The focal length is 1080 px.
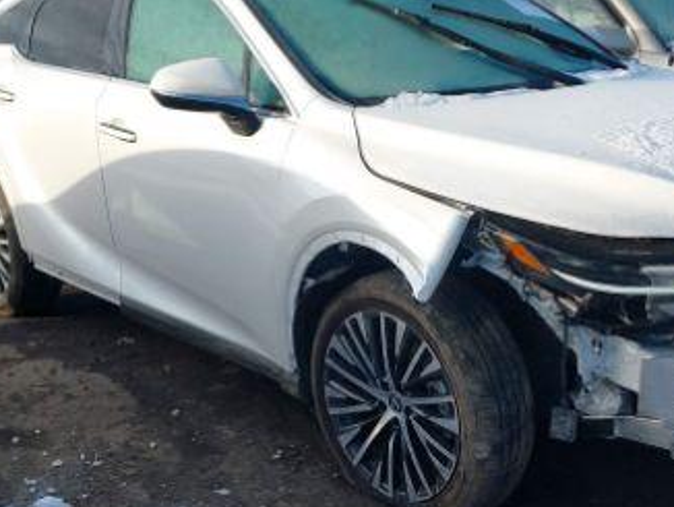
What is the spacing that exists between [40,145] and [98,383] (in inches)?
42.9

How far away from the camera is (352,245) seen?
11.3ft

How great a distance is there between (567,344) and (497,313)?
252 mm

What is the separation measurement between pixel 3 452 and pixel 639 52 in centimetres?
523

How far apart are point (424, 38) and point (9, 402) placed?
231 cm

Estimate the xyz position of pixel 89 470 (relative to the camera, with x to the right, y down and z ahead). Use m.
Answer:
(-0.90, 0.79, 3.96)

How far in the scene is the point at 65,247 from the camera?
16.0ft

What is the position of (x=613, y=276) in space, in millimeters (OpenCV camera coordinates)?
(761, 62, 2927)

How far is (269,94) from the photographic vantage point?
3794mm

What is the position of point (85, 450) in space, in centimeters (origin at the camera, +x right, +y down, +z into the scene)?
(-95, 75, 414)

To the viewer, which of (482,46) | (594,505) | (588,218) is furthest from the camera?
(482,46)

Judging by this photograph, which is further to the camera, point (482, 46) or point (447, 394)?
point (482, 46)

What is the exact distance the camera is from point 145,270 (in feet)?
14.5

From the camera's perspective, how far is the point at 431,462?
3.35 meters

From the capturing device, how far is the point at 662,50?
24.3 ft

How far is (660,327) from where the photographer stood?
295cm

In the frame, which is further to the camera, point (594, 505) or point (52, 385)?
point (52, 385)

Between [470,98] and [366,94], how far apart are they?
36 cm

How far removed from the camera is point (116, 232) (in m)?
4.51

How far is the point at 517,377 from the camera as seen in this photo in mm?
3103

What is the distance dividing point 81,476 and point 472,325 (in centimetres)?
164

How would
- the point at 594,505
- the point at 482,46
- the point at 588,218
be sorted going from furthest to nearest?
the point at 482,46 > the point at 594,505 > the point at 588,218
